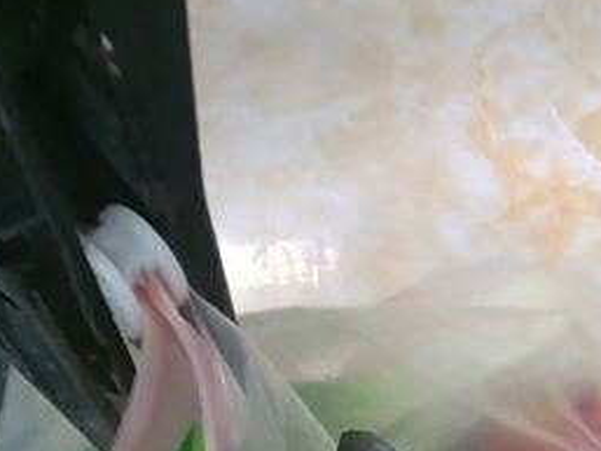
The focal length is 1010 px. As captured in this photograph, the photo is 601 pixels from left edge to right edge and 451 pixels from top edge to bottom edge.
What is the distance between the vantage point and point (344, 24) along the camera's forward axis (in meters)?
0.477

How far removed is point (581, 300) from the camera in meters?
0.416

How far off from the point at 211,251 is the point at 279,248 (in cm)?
29.2

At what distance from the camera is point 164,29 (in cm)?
11.6

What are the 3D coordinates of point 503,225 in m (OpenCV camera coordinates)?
(0.083, 0.001, 0.431)

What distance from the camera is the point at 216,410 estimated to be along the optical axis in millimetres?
133

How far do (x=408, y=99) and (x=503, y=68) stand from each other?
45 mm

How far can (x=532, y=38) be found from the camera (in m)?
0.472

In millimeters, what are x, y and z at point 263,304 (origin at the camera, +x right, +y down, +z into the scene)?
(-16, 33, 414)

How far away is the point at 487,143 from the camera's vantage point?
17.63 inches

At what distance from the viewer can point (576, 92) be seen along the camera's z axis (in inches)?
18.07

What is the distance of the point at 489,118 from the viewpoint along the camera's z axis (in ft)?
1.490

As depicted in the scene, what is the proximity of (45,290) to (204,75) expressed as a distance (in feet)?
1.163

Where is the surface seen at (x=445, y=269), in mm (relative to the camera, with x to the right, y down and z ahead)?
(58, 19, 422)

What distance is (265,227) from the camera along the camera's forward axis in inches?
16.99

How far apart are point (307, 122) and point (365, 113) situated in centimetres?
2.6

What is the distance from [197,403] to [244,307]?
0.281 m
